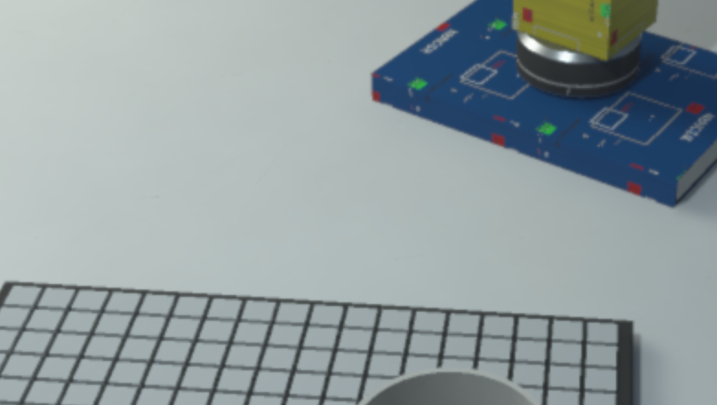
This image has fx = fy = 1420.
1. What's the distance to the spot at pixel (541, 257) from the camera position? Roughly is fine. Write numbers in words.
eighty-five centimetres
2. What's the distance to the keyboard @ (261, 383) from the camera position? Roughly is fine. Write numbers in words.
seventy-four centimetres
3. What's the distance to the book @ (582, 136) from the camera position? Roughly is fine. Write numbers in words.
ninety-two centimetres
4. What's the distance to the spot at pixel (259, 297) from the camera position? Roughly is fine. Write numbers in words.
eighty-one centimetres
